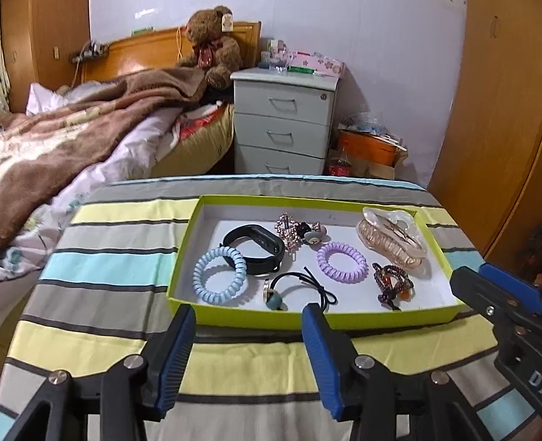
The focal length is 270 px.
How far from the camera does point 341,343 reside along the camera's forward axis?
0.087 m

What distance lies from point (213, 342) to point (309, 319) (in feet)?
0.403

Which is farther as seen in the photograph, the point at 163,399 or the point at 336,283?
the point at 336,283

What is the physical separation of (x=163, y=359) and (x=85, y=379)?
2.9cm

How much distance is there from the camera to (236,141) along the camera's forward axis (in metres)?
1.104

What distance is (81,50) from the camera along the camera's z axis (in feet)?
4.358

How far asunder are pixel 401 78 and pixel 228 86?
0.884 m

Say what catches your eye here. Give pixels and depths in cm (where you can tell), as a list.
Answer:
- flat green box (381,320): 20.2 cm
- purple coil band (341,257)
- blue coil band (220,274)
- black hair tie (296,287)
- black wristband (255,249): 28.3 cm
- striped desk (234,380): 17.3 cm

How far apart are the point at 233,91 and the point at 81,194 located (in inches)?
31.53

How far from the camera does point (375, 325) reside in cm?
20.8

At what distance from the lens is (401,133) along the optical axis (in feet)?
4.239

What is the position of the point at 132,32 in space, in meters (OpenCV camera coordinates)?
(-0.917, -1.348, 1.338)

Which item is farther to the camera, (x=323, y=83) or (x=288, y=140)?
(x=288, y=140)

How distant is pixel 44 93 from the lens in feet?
3.884

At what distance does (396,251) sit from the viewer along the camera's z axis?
0.270 metres

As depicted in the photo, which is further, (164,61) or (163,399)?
(164,61)

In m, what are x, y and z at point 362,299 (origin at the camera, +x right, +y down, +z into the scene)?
(0.090, 0.075, 0.242)

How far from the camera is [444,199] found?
1.084 m
